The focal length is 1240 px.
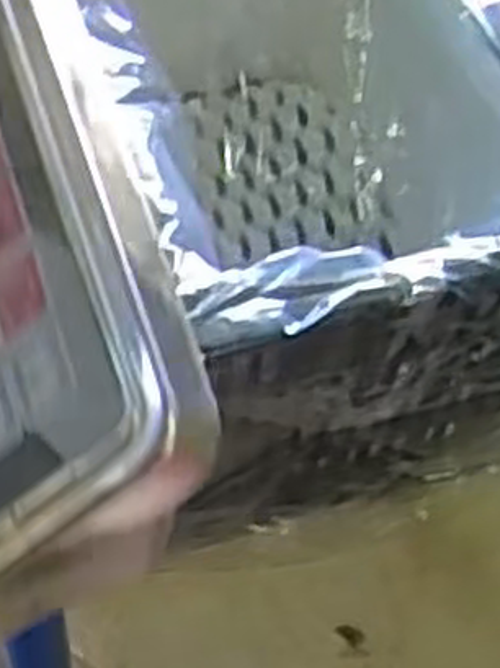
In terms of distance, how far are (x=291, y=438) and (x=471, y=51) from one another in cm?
30.5

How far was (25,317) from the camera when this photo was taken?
28.3 centimetres

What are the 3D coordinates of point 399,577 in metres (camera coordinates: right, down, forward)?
(0.118, 0.194, 0.984)

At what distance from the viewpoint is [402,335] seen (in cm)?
82.2

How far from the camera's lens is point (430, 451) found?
964 millimetres

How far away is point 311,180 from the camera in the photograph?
115.1cm

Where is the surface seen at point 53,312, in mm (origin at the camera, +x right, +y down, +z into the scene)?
(-45, -5, 280)

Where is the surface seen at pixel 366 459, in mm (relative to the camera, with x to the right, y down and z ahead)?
(91, 100, 982)

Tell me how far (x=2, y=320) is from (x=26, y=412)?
26 mm

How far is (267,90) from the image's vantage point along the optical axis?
1.225 meters

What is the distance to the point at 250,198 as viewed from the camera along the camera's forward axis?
116.4 cm

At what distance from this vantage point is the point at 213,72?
1.220m

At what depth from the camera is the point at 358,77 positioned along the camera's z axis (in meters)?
1.174

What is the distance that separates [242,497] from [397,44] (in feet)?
1.480

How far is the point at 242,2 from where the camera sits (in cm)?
115.2
